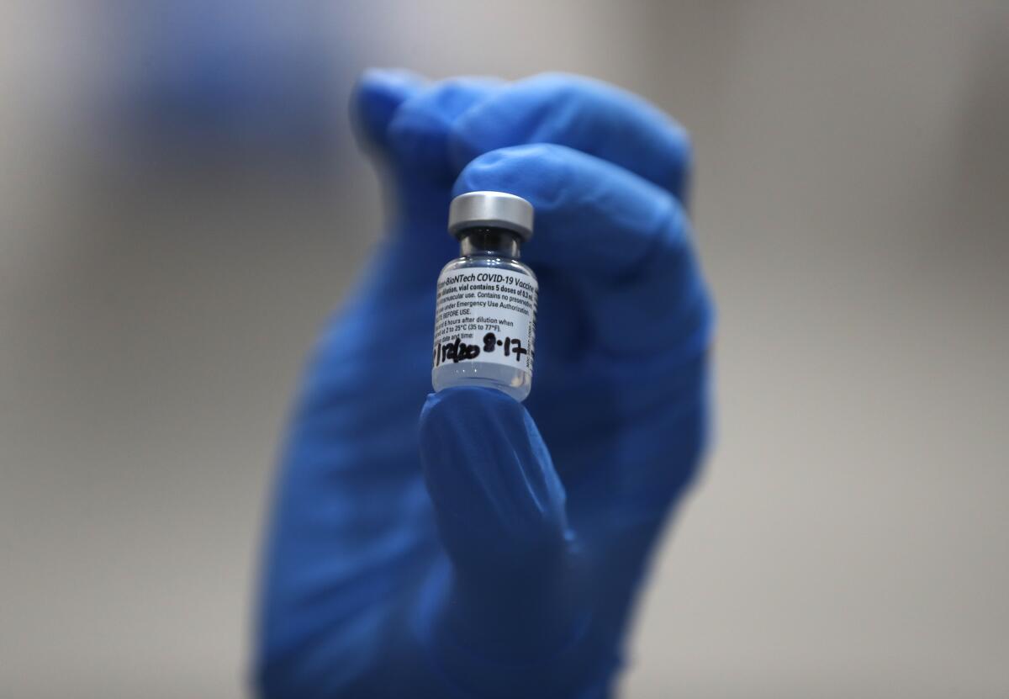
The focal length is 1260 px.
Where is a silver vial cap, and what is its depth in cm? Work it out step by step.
Position in the image: (490, 213)
Endpoints: (448, 210), (531, 216)
Size in the image = √((531 − 448)² + (216 − 210)²) = 83 px
Actual size ≈ 1.4 cm
Distance = focal length × actual size ÷ size in the image = 1260 × 1.4 ÷ 83 = 21.3 cm
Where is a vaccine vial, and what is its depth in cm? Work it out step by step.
Position in the image: (488, 297)
Endpoints: (483, 383), (491, 192)
Size in the image = √((491 − 483)² + (383 − 192)²) = 191 px
Actual size ≈ 3.2 cm
Distance = focal length × actual size ÷ size in the image = 1260 × 3.2 ÷ 191 = 21.1 cm
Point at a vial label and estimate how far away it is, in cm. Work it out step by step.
Position in the image: (485, 317)
Endpoints: (435, 310), (535, 325)
Size in the image = √((535 − 435)² + (325 − 310)²) = 101 px
Actual size ≈ 1.7 cm
Distance = focal length × actual size ÷ size in the image = 1260 × 1.7 ÷ 101 = 21.2 cm
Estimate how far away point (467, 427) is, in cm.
22.6
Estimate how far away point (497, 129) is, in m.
0.274
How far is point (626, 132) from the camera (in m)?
0.303
